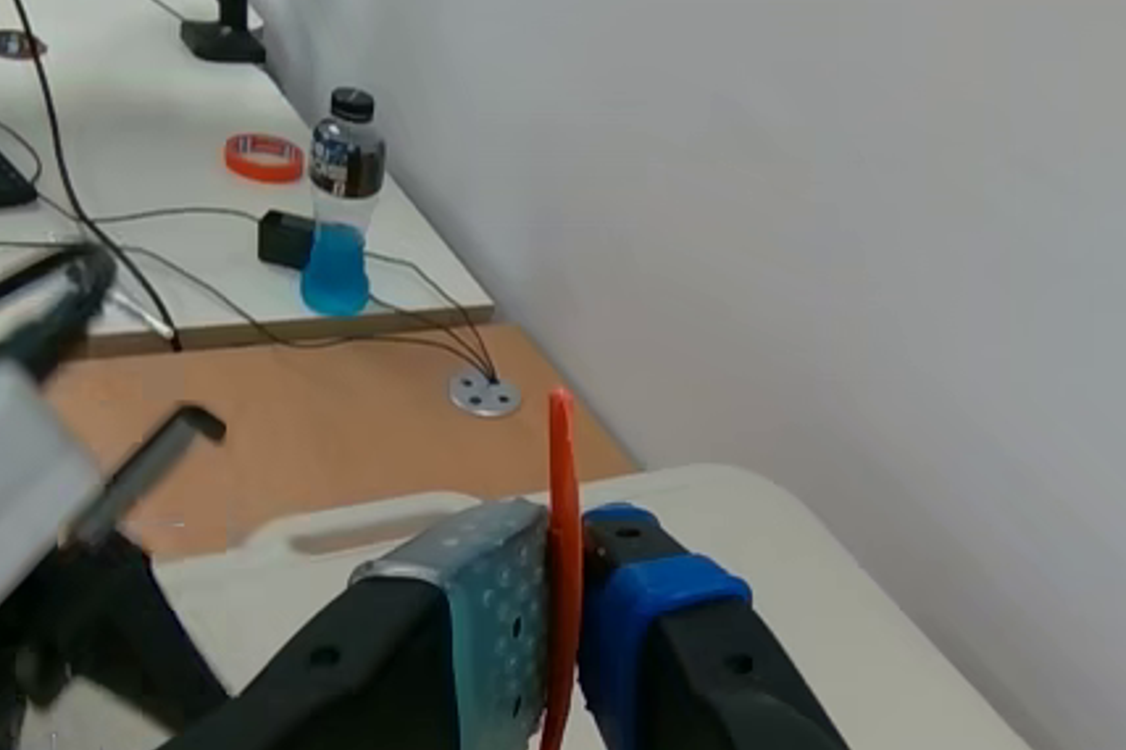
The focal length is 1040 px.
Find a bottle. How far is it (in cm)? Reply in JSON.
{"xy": [345, 156], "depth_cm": 95.8}
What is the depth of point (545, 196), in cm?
107.1
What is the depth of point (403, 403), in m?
1.004
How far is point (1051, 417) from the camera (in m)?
0.656
